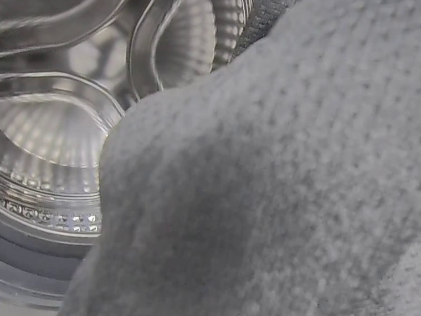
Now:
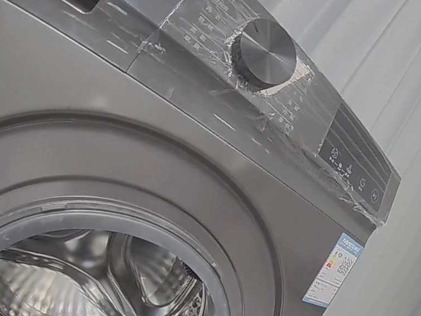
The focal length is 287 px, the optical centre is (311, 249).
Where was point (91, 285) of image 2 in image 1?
[110, 110]
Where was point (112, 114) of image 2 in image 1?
out of view
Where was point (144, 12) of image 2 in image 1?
out of view
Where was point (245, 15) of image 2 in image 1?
out of view
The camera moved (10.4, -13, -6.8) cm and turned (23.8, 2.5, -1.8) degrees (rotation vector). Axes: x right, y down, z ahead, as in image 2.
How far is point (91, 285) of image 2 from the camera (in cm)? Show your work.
Match in image 1: (110, 110)
Lens distortion: too large to triangulate
Depth by eye ≈ 47.5 cm
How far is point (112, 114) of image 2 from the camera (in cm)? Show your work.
Match in image 1: out of view, so can't triangulate
Depth by eye ≈ 17.9 cm
